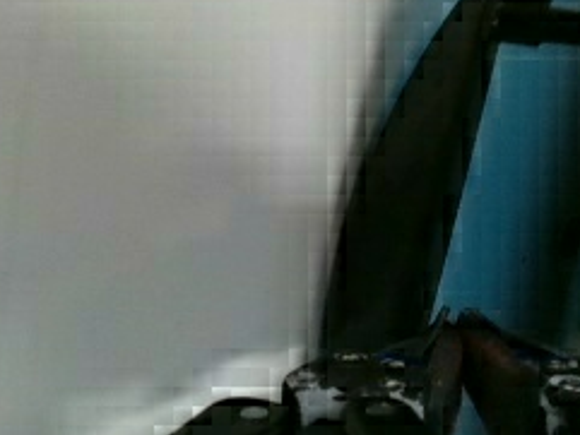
If I'm looking through this camera, how far away is the spot at (557, 409)? I need it in centimetres. Round it.

12

If I'm looking through this camera, how far away is the spot at (369, 409)? I need it in centimetres. Round it.

11

If I'm looking through this camera, how far away is the spot at (220, 433)? I need it in centimetres. Round it.

10

If I'm looking through this camera, how far away is the spot at (576, 433)? I need it in centimetres. Round it.

12

If I'm looking through this camera, how far away is the spot at (383, 424)? I need it in centimetres. Round it.

10

